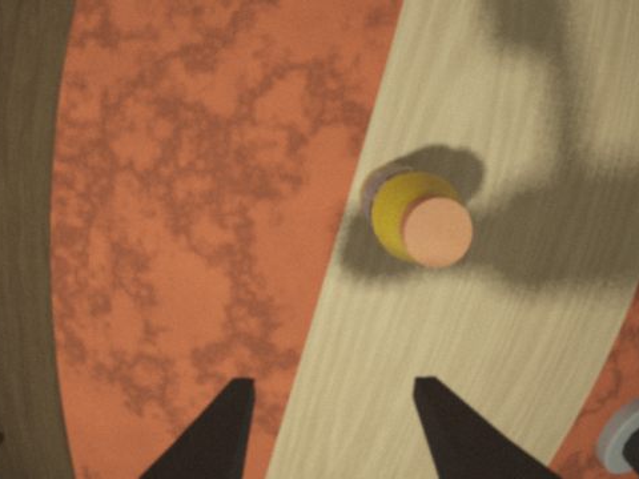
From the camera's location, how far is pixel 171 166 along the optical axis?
11.31 inches

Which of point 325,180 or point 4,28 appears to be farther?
point 4,28

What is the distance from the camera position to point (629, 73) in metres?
0.269

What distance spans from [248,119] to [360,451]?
28.0 cm

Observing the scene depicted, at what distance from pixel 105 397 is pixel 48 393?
1.287 meters

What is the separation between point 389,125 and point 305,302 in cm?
13.7

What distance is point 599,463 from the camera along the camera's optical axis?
355mm

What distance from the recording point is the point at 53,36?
1.013 meters

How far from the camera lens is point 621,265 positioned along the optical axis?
30.5 cm

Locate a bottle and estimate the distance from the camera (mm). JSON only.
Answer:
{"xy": [416, 214], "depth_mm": 176}

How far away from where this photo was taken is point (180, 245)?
0.983 ft

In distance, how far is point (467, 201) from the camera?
0.293 metres

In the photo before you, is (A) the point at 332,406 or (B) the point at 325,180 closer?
(B) the point at 325,180

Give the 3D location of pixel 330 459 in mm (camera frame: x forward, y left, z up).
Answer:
(342, -10, -189)

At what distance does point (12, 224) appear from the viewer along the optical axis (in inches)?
44.75

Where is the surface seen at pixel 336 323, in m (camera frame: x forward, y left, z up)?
(0.312, -0.012, -0.061)

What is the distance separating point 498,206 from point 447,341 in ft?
0.355
